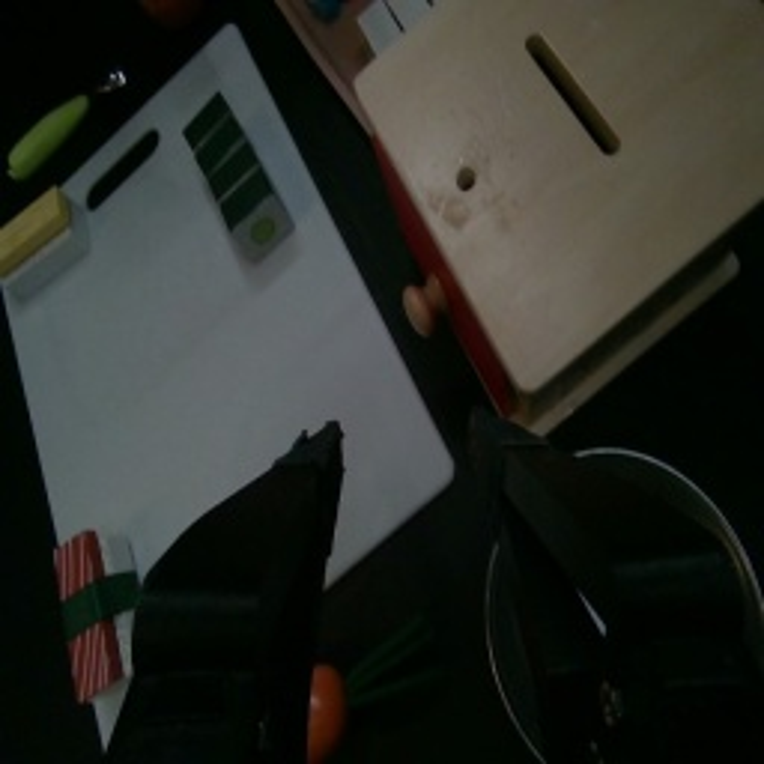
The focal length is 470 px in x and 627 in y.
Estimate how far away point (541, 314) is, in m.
0.179
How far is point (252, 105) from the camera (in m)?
0.366
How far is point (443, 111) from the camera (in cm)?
20.7
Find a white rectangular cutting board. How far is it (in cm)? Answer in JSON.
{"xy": [165, 371], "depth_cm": 33.1}
